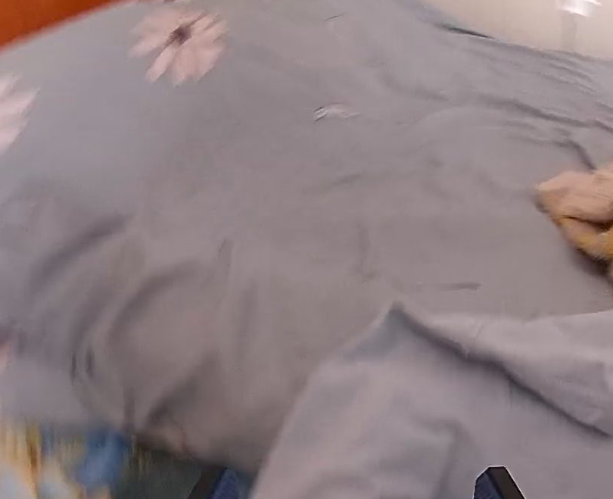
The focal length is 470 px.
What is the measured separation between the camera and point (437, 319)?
0.220 metres

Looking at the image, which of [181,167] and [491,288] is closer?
[491,288]

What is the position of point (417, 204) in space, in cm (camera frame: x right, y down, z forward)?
(9.6, -4.1, 39.9)

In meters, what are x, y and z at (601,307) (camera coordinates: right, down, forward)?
(0.207, 0.033, 0.279)

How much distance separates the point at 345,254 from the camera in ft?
1.195

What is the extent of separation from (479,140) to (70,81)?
1.496 feet

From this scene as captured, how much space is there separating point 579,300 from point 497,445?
156 mm

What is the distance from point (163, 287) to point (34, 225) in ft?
0.480

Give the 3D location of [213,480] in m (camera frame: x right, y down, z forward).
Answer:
(-0.022, 0.050, 0.092)

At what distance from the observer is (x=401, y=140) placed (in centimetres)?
51.5

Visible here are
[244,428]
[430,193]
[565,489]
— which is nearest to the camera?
[565,489]

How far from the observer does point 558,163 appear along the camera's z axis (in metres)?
0.441

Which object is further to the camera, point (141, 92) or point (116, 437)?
point (141, 92)

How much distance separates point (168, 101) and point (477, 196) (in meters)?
0.343

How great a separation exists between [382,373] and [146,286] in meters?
0.144

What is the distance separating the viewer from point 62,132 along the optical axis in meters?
0.398

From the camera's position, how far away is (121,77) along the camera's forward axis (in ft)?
1.549

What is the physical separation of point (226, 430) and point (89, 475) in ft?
0.390

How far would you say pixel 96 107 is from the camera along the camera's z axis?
435 mm

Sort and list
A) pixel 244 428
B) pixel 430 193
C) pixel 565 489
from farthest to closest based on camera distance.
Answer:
pixel 430 193
pixel 244 428
pixel 565 489

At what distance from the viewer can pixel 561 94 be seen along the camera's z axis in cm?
60.5

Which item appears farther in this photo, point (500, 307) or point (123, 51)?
point (123, 51)

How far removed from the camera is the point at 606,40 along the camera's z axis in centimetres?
109.1
